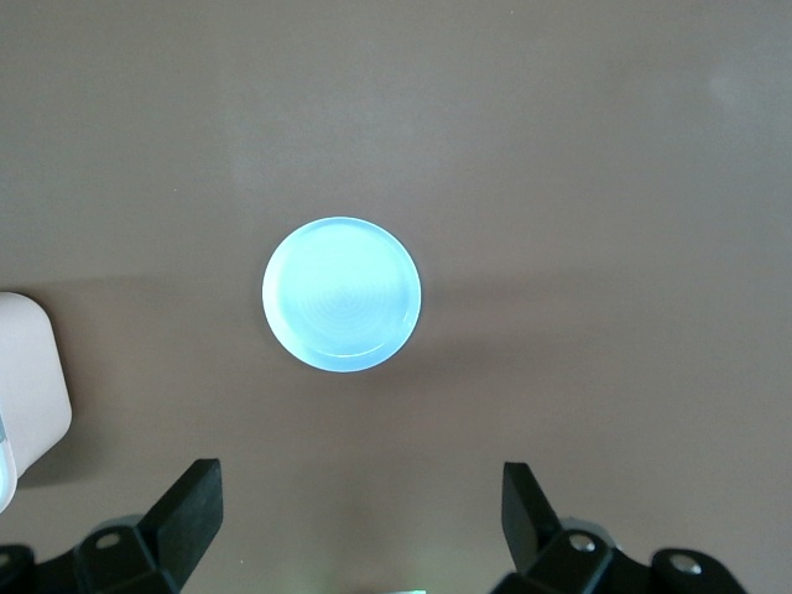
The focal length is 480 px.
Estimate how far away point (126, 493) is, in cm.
62.2
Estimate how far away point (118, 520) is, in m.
0.628
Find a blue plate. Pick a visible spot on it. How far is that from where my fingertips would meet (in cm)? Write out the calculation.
Where the fingertips would meet: pixel (367, 473), depth ≈ 16.4 cm
Blue plate: pixel (340, 293), depth ≈ 57.5 cm
Ahead = object depth − fingertip depth = 57.5 − 16.4 = 41.1 cm
Right of the fingertips ≈ -5.9 cm
Down from the fingertips ≈ -6.6 cm
Straight-line distance = √(ahead² + right² + down²) = √(41.1² + (-5.9)² + (-6.6)²) = 42.0 cm
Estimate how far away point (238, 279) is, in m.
0.571
